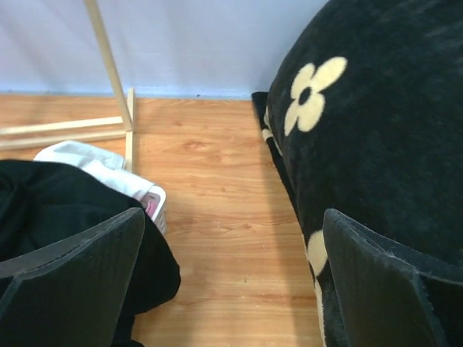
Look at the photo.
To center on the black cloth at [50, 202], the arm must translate left.
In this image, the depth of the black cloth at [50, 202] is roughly 288 mm.
